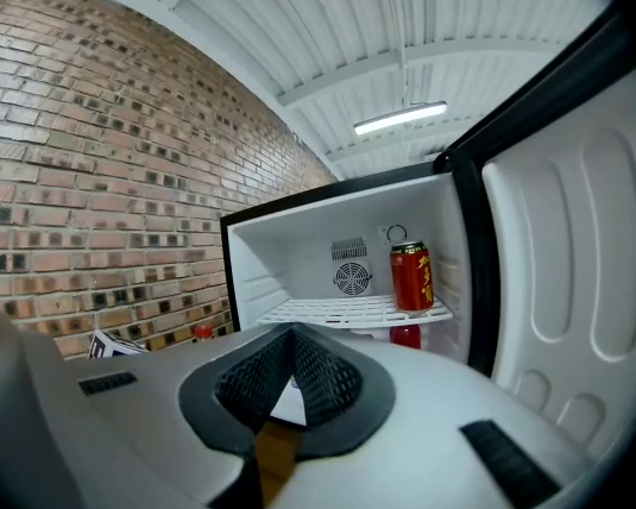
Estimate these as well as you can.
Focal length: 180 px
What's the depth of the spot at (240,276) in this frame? 13.0 in
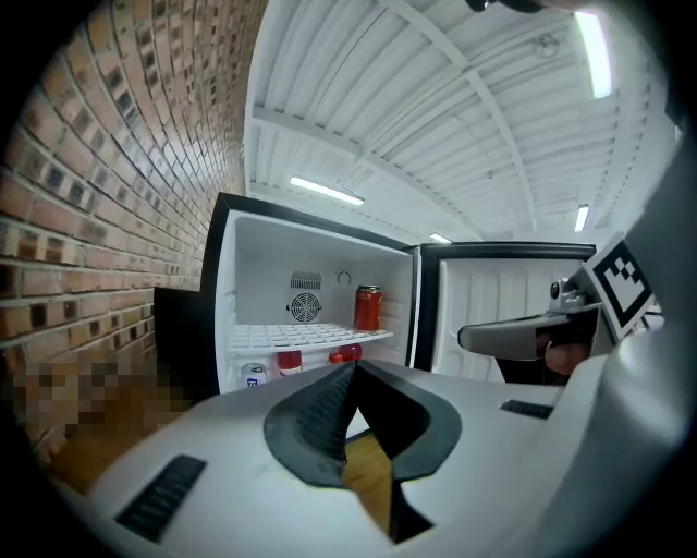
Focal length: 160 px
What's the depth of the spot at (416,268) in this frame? 14.6 in
